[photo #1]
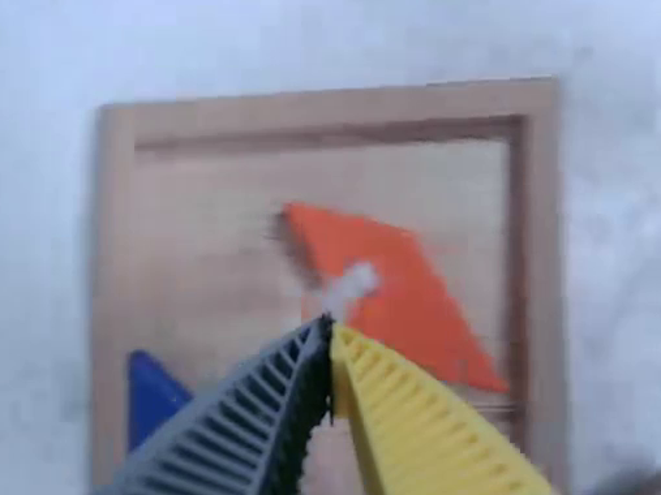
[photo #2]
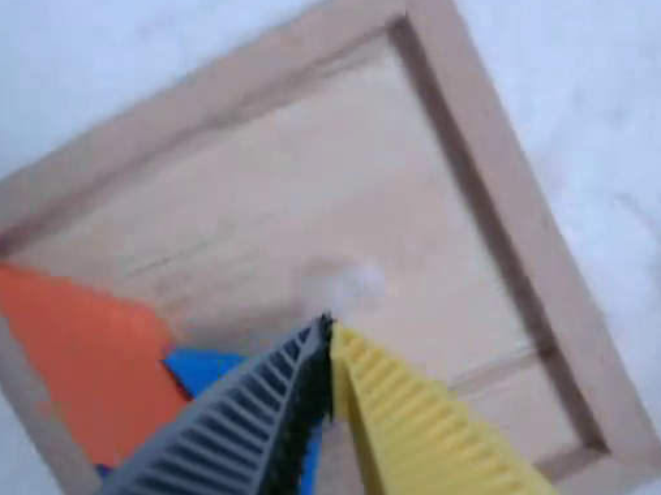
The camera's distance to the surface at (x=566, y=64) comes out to 13.7 cm.
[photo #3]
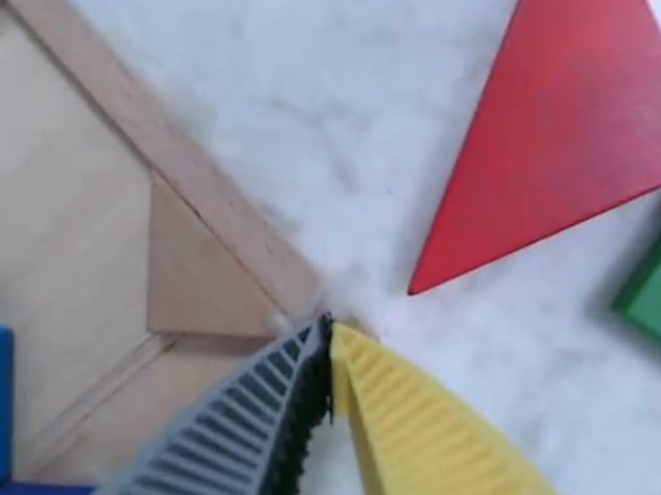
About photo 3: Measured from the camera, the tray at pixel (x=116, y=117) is 13.9 cm away.
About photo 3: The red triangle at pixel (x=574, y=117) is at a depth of 12.3 cm.
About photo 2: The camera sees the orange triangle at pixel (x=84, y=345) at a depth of 15.1 cm.
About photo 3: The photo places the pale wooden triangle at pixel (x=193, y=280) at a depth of 13.8 cm.
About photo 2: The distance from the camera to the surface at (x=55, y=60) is 14.8 cm.
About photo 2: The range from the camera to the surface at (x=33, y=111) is 15.1 cm.
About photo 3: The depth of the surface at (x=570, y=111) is 12.3 cm.
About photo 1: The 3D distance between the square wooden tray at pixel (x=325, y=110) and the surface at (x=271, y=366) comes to 7.8 cm.
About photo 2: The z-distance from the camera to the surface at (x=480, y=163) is 13.9 cm.
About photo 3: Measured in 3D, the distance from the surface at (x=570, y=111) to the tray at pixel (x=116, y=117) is 10.1 cm.
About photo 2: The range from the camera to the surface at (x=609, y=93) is 13.6 cm.
